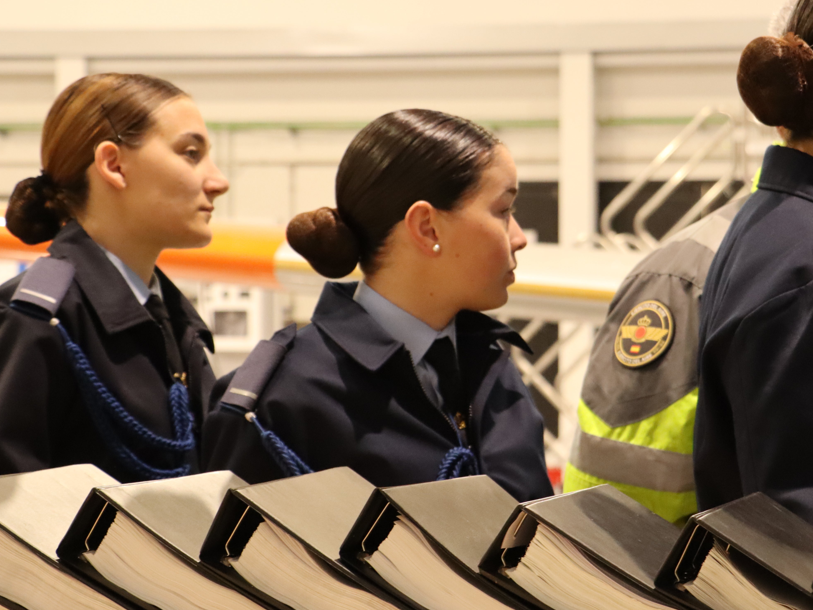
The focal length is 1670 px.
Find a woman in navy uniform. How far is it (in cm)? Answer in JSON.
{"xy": [96, 308], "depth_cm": 211.9}
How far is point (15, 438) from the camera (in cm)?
192.5
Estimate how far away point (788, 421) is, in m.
1.447
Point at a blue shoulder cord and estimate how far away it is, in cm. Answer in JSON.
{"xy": [298, 465], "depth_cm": 179.0}
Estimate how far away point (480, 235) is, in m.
1.989
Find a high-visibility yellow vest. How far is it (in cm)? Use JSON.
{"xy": [668, 423], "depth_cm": 194.8}
